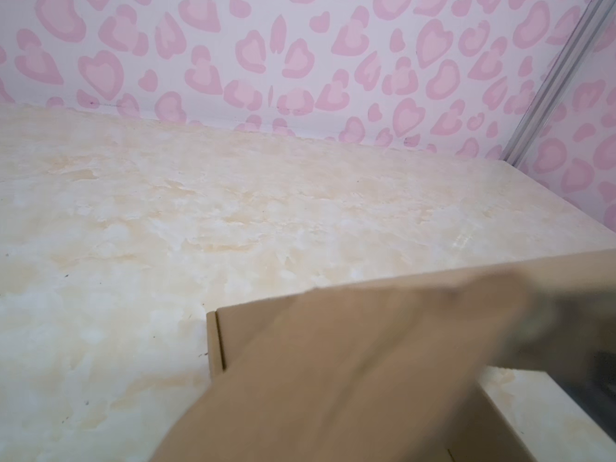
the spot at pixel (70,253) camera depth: 10.6 in.
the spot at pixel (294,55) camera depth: 23.6 in.
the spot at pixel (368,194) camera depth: 19.6 in.
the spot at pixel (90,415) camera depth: 6.9 in.
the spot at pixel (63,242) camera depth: 10.9 in.
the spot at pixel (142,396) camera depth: 7.6 in.
